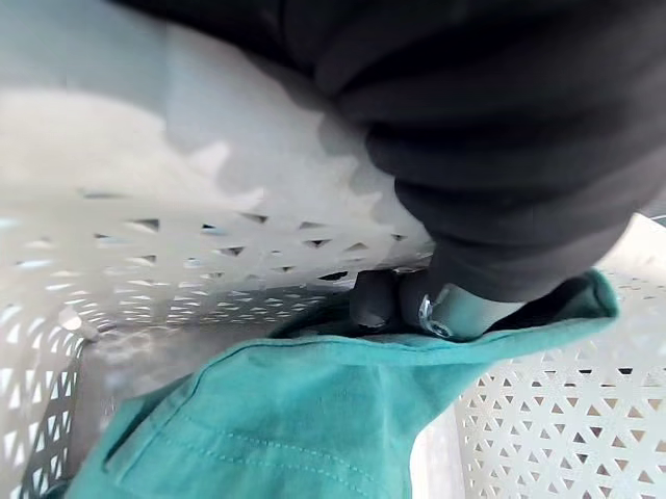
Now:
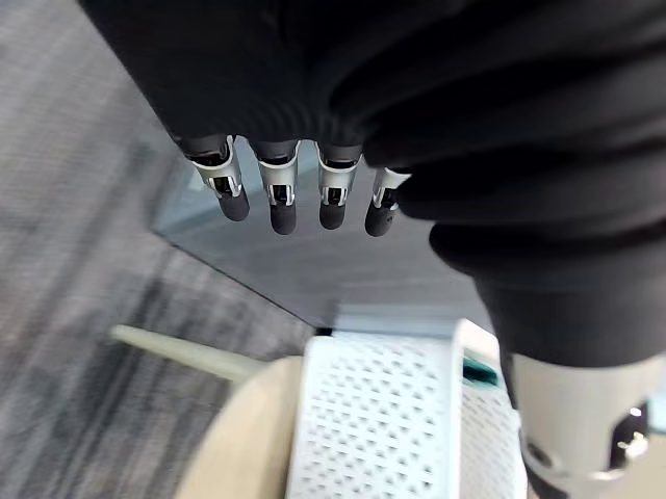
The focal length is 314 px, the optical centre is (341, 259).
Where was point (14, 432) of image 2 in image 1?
out of view
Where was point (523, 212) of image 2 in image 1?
on the gripper
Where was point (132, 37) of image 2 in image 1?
on the gripper
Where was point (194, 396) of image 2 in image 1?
hidden
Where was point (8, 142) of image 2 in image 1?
out of view
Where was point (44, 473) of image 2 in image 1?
out of view
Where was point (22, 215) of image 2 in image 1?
out of view
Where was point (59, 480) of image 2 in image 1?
out of view
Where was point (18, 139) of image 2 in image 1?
out of view
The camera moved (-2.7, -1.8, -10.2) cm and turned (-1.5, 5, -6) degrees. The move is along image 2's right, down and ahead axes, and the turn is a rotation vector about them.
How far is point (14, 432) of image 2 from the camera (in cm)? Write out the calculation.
In image 1: out of view, so can't triangulate
Estimated depth ~ 41.7 cm
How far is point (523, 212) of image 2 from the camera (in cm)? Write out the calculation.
In image 1: it moves with the camera, so can't triangulate
Estimated depth ~ 5.8 cm
